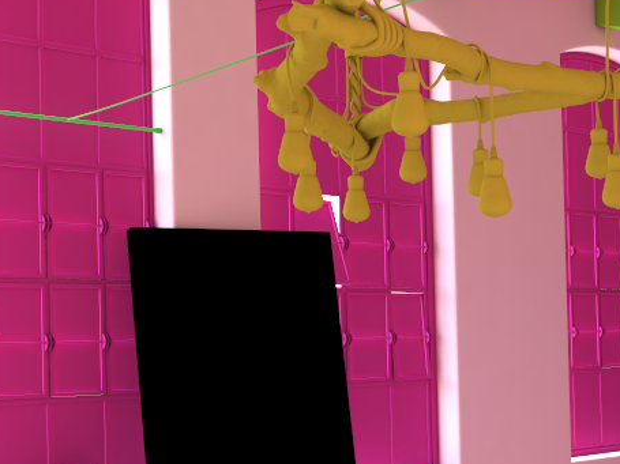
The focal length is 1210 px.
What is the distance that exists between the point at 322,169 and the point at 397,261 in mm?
796

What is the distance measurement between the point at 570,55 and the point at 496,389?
266 cm

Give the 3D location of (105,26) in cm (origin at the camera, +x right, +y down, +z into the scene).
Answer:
(-105, -106, 657)

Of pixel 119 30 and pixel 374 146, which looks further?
pixel 119 30

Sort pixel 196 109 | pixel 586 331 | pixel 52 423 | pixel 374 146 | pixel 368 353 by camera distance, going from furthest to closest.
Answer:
1. pixel 586 331
2. pixel 368 353
3. pixel 196 109
4. pixel 52 423
5. pixel 374 146

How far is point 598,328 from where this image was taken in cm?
883

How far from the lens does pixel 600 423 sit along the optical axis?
878cm

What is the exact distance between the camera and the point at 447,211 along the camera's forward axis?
7.76 meters

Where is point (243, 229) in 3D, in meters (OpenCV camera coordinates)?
(-0.36, -0.01, 6.71)

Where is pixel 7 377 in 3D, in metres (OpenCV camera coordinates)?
(-1.46, 0.72, 6.05)

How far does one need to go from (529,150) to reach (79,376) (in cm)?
353

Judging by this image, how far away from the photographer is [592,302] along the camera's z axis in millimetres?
8826

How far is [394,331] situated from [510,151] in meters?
1.51

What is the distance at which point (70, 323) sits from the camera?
6.27m

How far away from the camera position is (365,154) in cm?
481

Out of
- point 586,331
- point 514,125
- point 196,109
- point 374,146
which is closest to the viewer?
point 374,146

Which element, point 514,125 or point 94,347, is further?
point 514,125

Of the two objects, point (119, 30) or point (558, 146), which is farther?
point (558, 146)

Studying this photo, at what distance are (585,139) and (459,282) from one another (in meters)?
1.94

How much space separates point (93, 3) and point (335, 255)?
6.53 ft

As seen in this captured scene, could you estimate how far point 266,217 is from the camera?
708cm

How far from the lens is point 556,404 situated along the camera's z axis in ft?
26.8

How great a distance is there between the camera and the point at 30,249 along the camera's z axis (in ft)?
20.3
